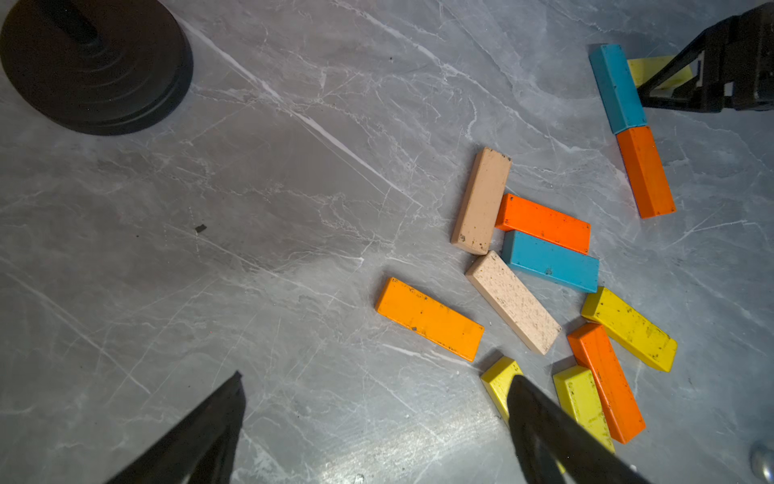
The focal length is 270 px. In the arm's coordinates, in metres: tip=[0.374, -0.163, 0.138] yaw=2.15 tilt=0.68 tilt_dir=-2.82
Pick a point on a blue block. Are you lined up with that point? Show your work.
Blue block: at (530, 254)
Spot straight below the gripper: (348, 338)
Gap right in the image ≈ 0.156 m
Gap up in the image ≈ 0.062 m
Image right, in the arm's axes = (cos(yaw), sin(yaw)) = (cos(2.15), sin(2.15)) = (-0.547, 0.837)
Image up, in the arm's axes = (-sin(yaw), cos(yaw)) = (-0.837, -0.547)
Move = gap right × image right + gap up × image up = 0.156 × (-0.547, 0.837) + 0.062 × (-0.837, -0.547) = (-0.137, 0.097) m
New position = tip + move = (0.374, -0.163) + (-0.137, 0.097) = (0.237, -0.066) m
Length of the move = √((-0.137)² + 0.097²) = 0.168 m
Lined up (within 0.02 m)? 0.168 ≥ 0.02, so no
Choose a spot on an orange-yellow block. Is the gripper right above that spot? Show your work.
Orange-yellow block: at (404, 305)
Spot straight below the gripper: (348, 338)
Gap right in the image ≈ 0.041 m
Gap up in the image ≈ 0.023 m
Image right, in the arm's axes = (cos(yaw), sin(yaw)) = (cos(2.15), sin(2.15)) = (-0.547, 0.837)
Image up, in the arm's axes = (-sin(yaw), cos(yaw)) = (-0.837, -0.547)
Move = gap right × image right + gap up × image up = 0.041 × (-0.547, 0.837) + 0.023 × (-0.837, -0.547) = (-0.042, 0.022) m
New position = tip + move = (0.374, -0.163) + (-0.042, 0.022) = (0.332, -0.141) m
Length of the move = √((-0.042)² + 0.022²) = 0.047 m
Lined up (within 0.02 m)? 0.047 ≥ 0.02, so no
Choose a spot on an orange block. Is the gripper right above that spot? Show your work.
Orange block: at (589, 341)
Spot straight below the gripper: (348, 338)
Gap right in the image ≈ 0.210 m
Gap up in the image ≈ -0.008 m
Image right, in the arm's axes = (cos(yaw), sin(yaw)) = (cos(2.15), sin(2.15)) = (-0.547, 0.837)
Image up, in the arm's axes = (-sin(yaw), cos(yaw)) = (-0.837, -0.547)
Move = gap right × image right + gap up × image up = 0.210 × (-0.547, 0.837) + (-0.008) × (-0.837, -0.547) = (-0.108, 0.180) m
New position = tip + move = (0.374, -0.163) + (-0.108, 0.180) = (0.266, 0.017) m
Length of the move = √((-0.108)² + 0.180²) = 0.210 m
Lined up (within 0.02 m)? 0.210 ≥ 0.02, so no
